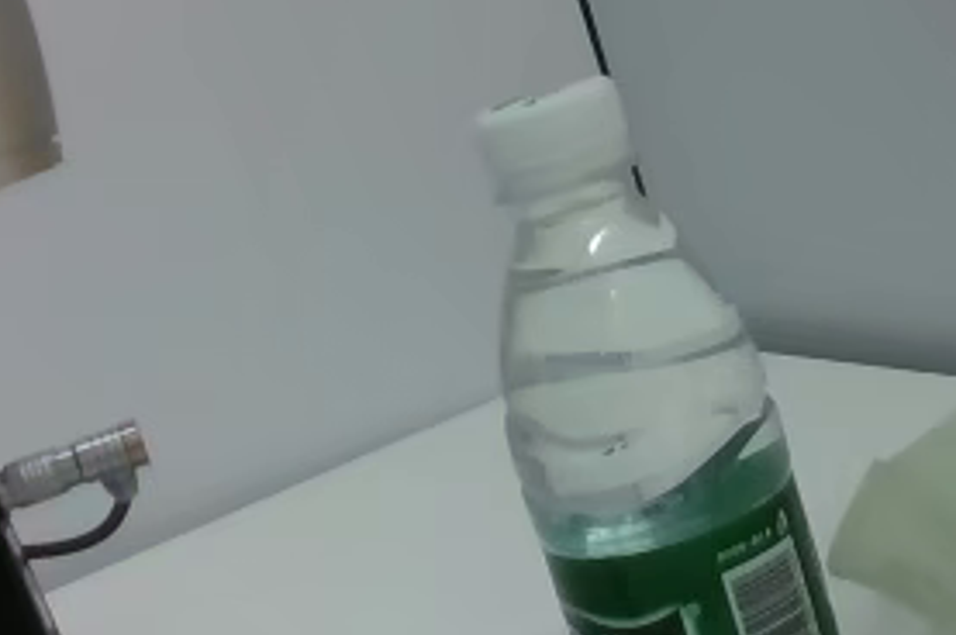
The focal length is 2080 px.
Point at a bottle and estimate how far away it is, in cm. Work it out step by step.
Position in the image: (650, 457)
Edges: (534, 515), (784, 439)
Span in the image = √((784 − 534)² + (515 − 439)²) = 261 px
Actual span ≈ 5.8 cm
Depth = focal length × actual span ÷ span in the image = 2080 × 5.8 ÷ 261 = 46.2 cm
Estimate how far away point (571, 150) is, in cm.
43.7
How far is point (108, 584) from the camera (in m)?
0.852
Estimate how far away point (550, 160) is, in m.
0.438
